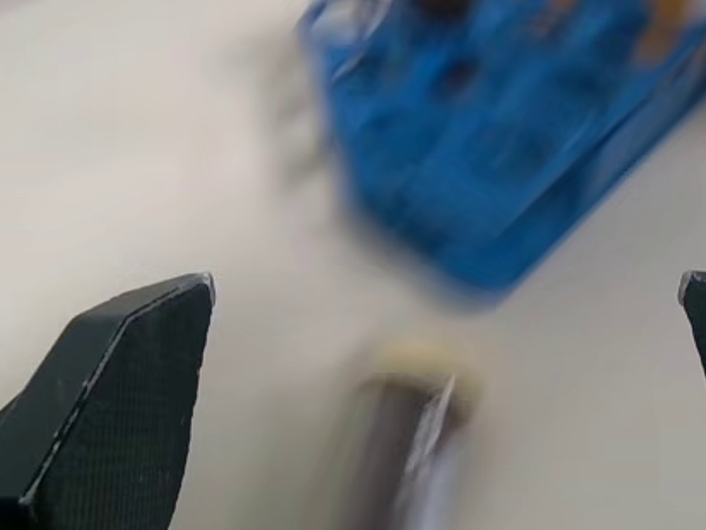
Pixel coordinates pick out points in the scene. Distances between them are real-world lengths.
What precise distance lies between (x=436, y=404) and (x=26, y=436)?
13.4cm

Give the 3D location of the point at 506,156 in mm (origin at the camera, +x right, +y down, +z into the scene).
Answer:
(49, -35, 214)

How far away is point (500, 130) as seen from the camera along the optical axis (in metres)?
0.221

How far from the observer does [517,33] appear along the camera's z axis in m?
0.250

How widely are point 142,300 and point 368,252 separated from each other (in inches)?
6.72

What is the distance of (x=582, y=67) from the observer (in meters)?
0.234

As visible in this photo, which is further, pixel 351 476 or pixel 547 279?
pixel 547 279

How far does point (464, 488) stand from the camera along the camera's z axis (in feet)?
0.633

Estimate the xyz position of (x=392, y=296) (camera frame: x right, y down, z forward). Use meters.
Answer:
(0.014, 0.011, 0.238)

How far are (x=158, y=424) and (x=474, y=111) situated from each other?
6.88 inches

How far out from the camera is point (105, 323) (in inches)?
3.01

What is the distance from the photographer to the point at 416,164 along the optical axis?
0.713 feet

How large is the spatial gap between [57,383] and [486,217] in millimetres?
153

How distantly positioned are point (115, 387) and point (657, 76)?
0.697 ft

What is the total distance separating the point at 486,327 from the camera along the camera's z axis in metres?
0.224

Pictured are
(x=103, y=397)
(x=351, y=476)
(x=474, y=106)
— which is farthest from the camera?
(x=474, y=106)

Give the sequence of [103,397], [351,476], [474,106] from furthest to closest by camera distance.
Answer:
1. [474,106]
2. [351,476]
3. [103,397]

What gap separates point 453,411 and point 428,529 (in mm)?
31

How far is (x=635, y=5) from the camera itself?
24.4 cm

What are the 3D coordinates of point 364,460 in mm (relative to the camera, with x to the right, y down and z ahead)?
(3, 52, 183)

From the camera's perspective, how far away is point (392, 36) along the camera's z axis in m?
0.256

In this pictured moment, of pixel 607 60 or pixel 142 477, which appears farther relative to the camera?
pixel 607 60
